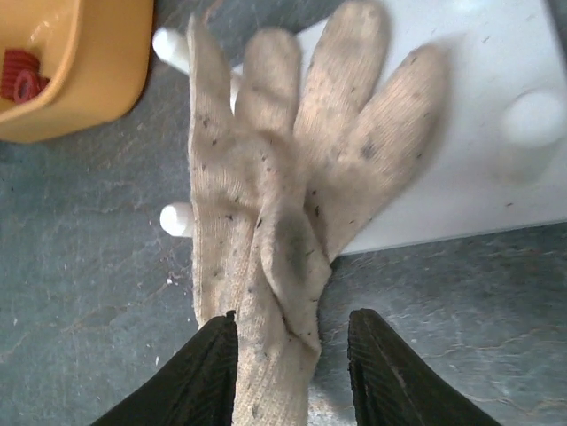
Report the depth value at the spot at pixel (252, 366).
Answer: Roughly 13.1 cm.
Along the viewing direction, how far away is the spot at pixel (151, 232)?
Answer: Roughly 25.3 cm.
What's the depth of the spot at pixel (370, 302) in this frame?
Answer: Roughly 16.3 cm.
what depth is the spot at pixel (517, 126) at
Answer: Roughly 12.7 cm.
